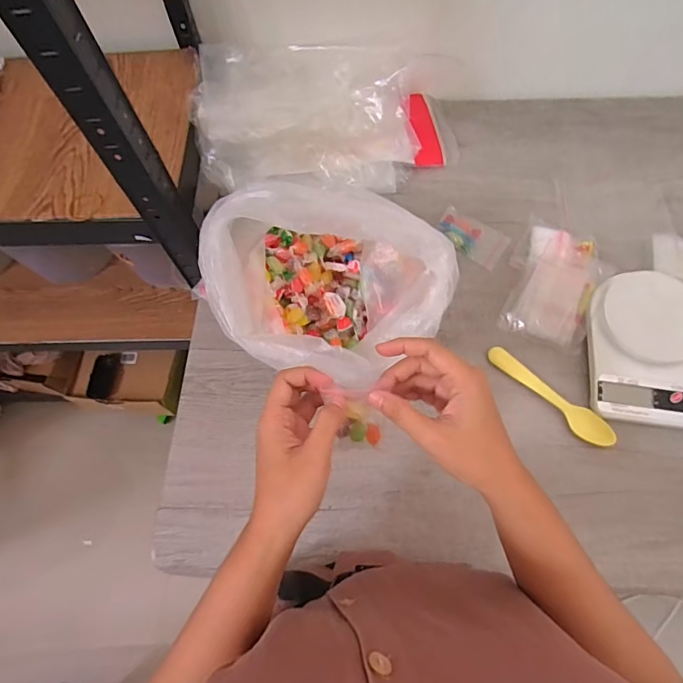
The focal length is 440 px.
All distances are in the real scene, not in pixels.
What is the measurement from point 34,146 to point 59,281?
0.406 metres

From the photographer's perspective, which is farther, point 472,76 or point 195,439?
point 472,76

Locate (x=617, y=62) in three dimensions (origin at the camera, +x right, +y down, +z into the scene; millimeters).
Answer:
(395, -399, 627)

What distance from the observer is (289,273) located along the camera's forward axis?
1.655 ft

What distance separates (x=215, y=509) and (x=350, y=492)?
0.146 metres

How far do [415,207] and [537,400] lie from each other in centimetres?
31.1

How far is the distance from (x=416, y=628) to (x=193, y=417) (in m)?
0.343

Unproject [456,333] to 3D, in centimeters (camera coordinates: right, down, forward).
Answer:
(14.2, -1.0, 53.8)

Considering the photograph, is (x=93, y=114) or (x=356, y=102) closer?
(x=93, y=114)

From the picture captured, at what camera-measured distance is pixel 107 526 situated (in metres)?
1.626

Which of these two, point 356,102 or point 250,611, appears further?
point 356,102

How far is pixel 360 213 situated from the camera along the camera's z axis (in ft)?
1.274

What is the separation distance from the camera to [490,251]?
0.589 m

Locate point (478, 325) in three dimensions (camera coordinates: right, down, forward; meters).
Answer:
(0.169, -0.020, 0.541)

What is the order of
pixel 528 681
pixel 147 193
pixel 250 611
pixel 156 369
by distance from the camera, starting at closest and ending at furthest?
pixel 528 681
pixel 250 611
pixel 147 193
pixel 156 369

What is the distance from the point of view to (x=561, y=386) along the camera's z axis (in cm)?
51.2

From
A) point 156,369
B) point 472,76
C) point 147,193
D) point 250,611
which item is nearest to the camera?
point 250,611

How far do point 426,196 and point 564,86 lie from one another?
29.2 centimetres

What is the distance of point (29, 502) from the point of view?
144.2 centimetres

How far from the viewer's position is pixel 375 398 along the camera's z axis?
307 mm

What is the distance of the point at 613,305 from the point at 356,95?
419 millimetres

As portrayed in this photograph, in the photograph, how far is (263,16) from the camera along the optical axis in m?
0.630

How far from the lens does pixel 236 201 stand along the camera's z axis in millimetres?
394
